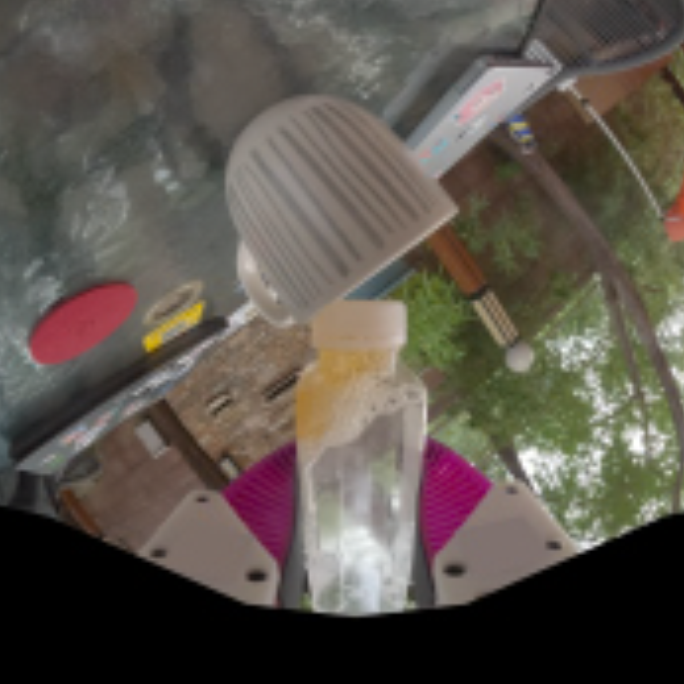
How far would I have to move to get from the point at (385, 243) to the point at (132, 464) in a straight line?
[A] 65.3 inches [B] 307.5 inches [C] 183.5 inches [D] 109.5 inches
[C]
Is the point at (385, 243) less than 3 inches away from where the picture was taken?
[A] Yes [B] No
[B]
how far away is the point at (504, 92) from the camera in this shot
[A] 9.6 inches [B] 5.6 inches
[A]
